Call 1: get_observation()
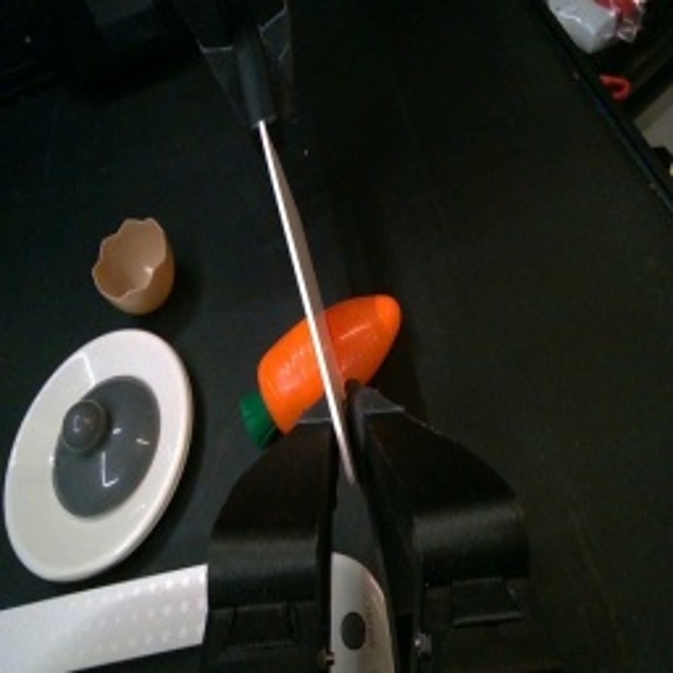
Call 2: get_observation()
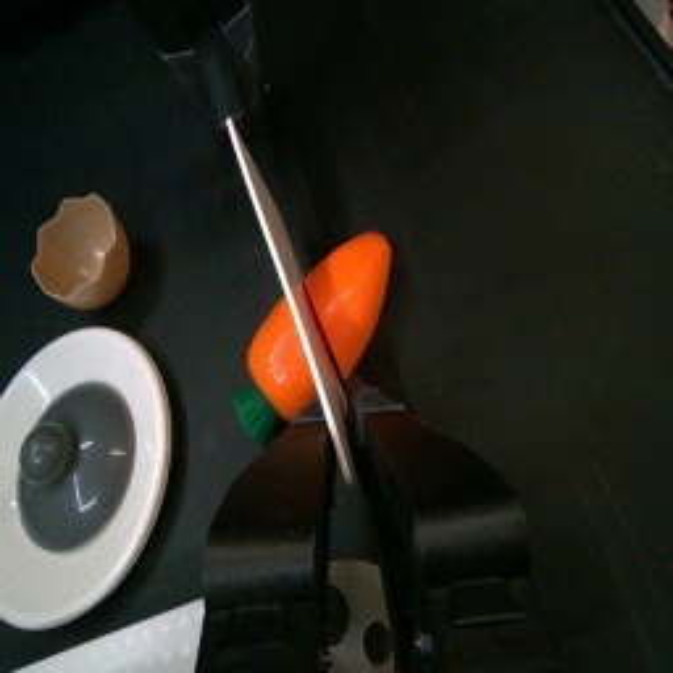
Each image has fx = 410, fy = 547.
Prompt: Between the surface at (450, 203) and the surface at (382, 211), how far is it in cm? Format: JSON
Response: {"estimate_cm": 3.4}

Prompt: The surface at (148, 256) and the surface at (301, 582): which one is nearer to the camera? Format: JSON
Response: {"estimate": "surface at (301, 582)"}

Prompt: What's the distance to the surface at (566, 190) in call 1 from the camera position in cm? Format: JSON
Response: {"estimate_cm": 23.8}

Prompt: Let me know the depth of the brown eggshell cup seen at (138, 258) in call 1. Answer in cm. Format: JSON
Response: {"estimate_cm": 25.9}

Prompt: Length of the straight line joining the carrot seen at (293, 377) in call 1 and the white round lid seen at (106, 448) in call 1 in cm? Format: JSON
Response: {"estimate_cm": 10.2}

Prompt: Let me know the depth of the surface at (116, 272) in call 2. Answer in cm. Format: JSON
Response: {"estimate_cm": 21.2}

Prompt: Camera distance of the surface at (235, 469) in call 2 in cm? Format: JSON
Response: {"estimate_cm": 18.7}

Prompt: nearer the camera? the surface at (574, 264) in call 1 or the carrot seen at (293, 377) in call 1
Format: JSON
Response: {"estimate": "carrot seen at (293, 377) in call 1"}

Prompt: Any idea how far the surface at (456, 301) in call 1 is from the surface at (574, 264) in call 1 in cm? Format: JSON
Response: {"estimate_cm": 6.4}

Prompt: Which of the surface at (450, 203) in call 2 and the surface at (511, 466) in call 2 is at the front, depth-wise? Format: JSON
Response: {"estimate": "surface at (511, 466) in call 2"}

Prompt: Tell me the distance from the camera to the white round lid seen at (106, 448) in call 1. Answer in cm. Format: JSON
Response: {"estimate_cm": 20.3}

